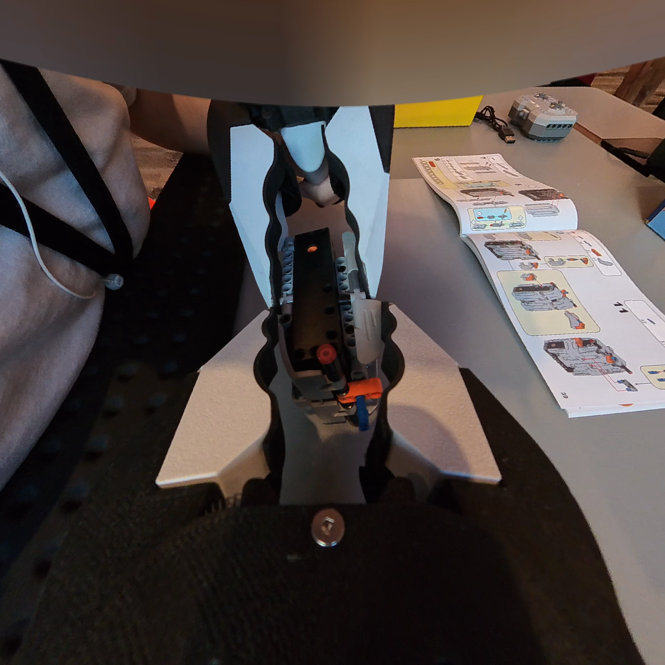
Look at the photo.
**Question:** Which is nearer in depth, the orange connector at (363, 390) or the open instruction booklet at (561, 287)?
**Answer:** The orange connector

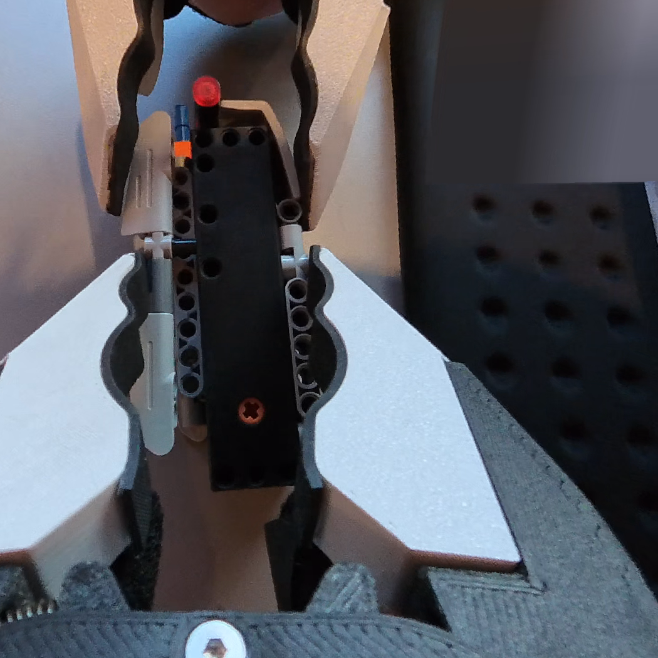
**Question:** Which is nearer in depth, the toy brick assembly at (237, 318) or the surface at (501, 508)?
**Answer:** The surface at (501, 508)

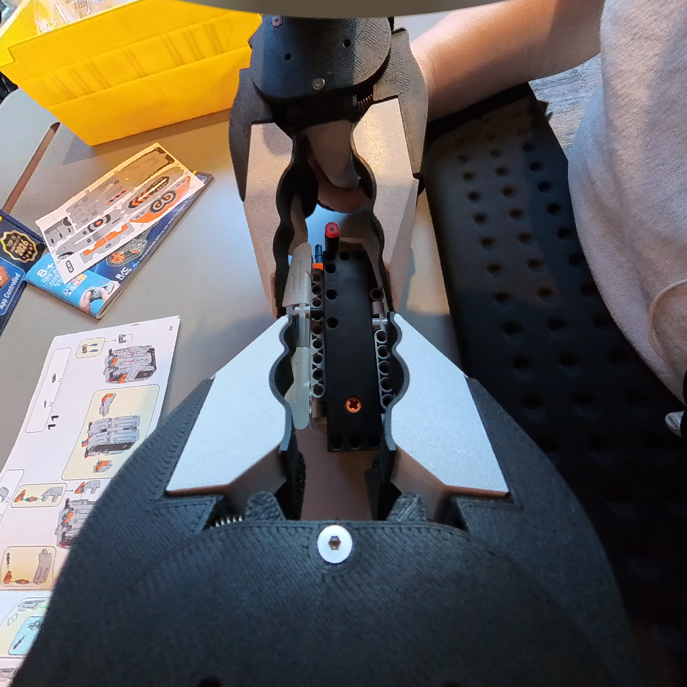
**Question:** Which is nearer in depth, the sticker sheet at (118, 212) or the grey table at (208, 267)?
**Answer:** The grey table

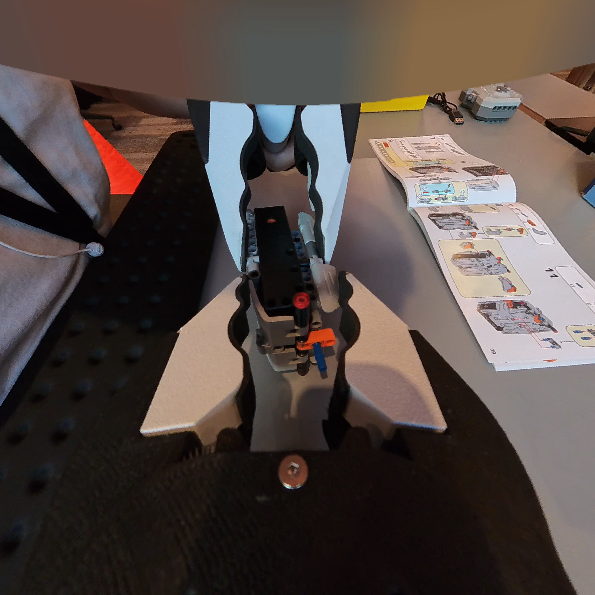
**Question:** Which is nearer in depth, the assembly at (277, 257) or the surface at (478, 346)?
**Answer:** The assembly at (277, 257)

